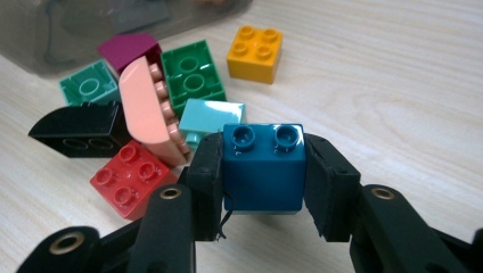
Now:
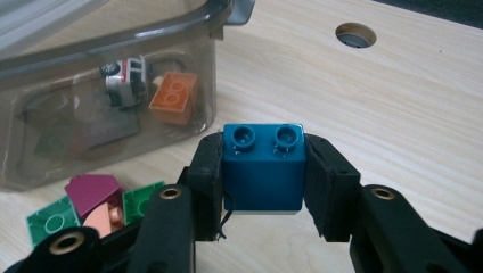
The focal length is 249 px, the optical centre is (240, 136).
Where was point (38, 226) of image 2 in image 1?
[71, 89]
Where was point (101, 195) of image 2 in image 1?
[139, 49]
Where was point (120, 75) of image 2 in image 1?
out of view
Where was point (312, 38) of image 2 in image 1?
out of view
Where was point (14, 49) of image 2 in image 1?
out of view
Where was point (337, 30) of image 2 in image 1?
out of view
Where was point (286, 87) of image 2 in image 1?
out of view
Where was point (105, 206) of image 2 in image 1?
[143, 59]
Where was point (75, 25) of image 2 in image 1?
out of view
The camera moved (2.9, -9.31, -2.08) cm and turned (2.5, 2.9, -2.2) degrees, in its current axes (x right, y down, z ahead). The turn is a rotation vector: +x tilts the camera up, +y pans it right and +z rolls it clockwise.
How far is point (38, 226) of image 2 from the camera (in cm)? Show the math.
Same point in image 1: (71, 89)
Lens distortion: small
With the camera's turn undone = (71, 89) rotated by (-2.5, -2.9, 2.2) degrees = (55, 92)
Parallax in y = 92 − 226 = -134 px
Pixels from centre = 92 − 136 = -44 px
Depth = (focal length × move down − pixels from centre × move ahead) / parallax = (249 × (-9.31) − (-44) × (-2.08)) / (-134) = (-2318.19 − 91.52) / (-134) = -2409.71 / (-134) = 18.0 cm
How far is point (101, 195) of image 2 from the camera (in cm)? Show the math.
Same point in image 1: (139, 49)
Lens distortion: small
With the camera's turn undone = (139, 49) rotated by (-2.5, -2.9, 2.2) degrees = (129, 55)
Parallax in y = 55 − 195 = -140 px
Pixels from centre = 55 − 136 = -81 px
Depth = (focal length × move down − pixels from centre × move ahead) / parallax = (249 × (-9.31) − (-81) × (-2.08)) / (-140) = (-2318.19 − 168.48) / (-140) = -2486.67 / (-140) = 17.8 cm
